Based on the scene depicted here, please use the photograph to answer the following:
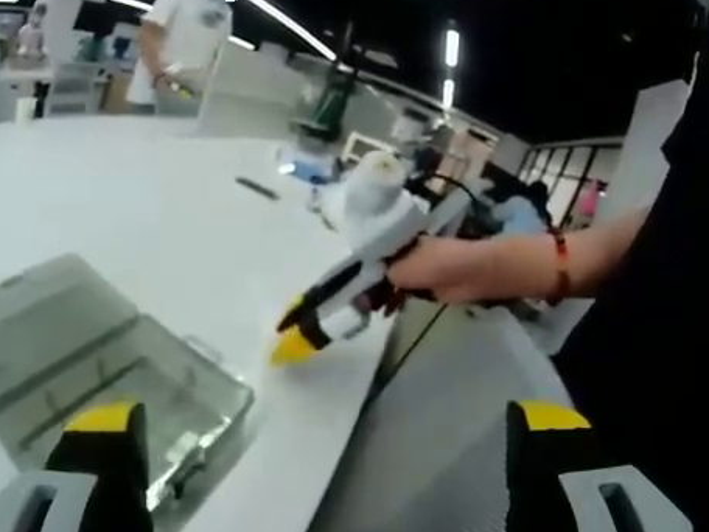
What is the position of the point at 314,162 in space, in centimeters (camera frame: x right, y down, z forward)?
(-14.4, -38.8, 119.2)

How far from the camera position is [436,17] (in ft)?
10.05

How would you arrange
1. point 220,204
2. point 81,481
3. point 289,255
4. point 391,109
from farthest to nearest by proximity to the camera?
point 391,109, point 220,204, point 289,255, point 81,481

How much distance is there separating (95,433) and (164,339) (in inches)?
6.85

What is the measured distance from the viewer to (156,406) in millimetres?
206

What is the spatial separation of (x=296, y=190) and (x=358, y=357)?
0.62 meters

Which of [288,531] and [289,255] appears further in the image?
[289,255]

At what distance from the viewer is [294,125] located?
1.72m

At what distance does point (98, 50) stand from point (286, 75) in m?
3.01

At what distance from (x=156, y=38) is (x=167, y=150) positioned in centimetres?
73.7

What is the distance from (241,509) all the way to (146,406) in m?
0.11

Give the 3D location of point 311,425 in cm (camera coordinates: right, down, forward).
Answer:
(-3.5, 14.0, 26.4)

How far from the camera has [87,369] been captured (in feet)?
0.57

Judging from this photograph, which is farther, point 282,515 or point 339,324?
point 339,324

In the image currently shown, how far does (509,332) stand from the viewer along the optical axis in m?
0.25

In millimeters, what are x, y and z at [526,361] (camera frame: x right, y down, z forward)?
(126, 68, 209)

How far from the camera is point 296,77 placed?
1443 mm

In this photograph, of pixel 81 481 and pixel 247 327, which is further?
pixel 247 327

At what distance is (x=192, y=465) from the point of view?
0.15 metres

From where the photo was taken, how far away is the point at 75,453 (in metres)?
0.06

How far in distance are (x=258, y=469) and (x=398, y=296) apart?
0.614ft

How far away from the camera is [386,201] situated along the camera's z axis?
0.804ft

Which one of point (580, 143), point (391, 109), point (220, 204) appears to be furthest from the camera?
point (391, 109)
